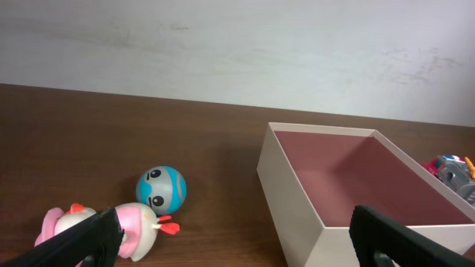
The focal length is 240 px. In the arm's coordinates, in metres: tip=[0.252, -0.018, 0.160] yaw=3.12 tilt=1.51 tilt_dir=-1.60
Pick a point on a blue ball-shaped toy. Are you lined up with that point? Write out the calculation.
Blue ball-shaped toy: at (160, 188)
Spot straight below the gripper: below the image
Offset right in the image ≈ -0.068 m
Offset up in the image ≈ 0.137 m
Image right, in the arm's axes = (cos(yaw), sin(yaw)) = (cos(3.12), sin(3.12)) = (-1.000, 0.022)
Image up, in the arm's axes = (-sin(yaw), cos(yaw)) = (-0.022, -1.000)
Move = offset right × image right + offset up × image up = -0.068 × (-1.000, 0.022) + 0.137 × (-0.022, -1.000) = (0.065, -0.138) m
New position = tip + move = (0.252, -0.018) + (0.065, -0.138) = (0.317, -0.156) m
Distance to move = √(0.065² + (-0.138)²) = 0.153 m
Lined up (within 0.02 m)? 0.153 ≥ 0.02, so no
